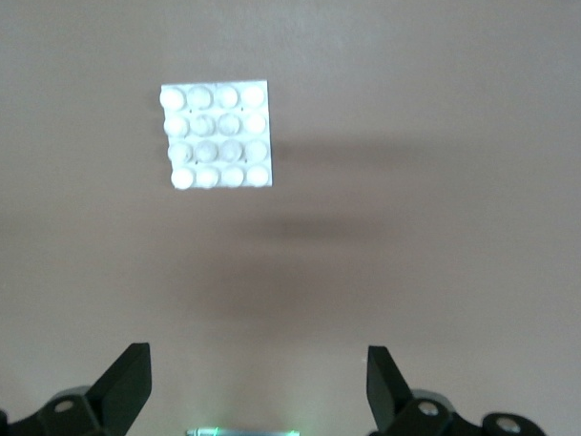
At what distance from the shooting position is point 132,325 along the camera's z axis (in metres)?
0.56

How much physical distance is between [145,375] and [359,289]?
1.362 feet

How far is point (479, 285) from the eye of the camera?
519 millimetres

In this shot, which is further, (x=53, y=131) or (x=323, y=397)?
(x=323, y=397)

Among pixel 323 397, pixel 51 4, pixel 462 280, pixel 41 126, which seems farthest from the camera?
pixel 323 397

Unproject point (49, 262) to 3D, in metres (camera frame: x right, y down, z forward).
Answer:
(-0.350, 0.065, 0.528)

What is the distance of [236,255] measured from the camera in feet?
1.69

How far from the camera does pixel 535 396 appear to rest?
0.58m

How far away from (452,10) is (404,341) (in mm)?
440

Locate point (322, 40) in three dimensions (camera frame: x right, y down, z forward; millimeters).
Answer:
(37, -203, 421)

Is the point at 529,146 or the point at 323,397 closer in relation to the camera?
the point at 529,146

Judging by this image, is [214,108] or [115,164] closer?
[214,108]

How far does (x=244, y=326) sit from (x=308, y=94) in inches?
13.50

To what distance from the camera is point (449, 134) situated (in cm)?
45.1

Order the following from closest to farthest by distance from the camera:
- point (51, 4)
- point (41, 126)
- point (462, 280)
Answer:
point (51, 4) → point (41, 126) → point (462, 280)

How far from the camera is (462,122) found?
44.7 centimetres

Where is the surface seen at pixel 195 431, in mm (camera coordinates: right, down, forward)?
(-165, 370, 631)

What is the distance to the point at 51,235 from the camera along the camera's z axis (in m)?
0.51

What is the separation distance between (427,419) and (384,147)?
1.296ft

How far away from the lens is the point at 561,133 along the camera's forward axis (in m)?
0.45

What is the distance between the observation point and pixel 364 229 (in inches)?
19.55

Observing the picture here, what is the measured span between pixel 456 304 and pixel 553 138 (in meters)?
0.25

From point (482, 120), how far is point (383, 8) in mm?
176
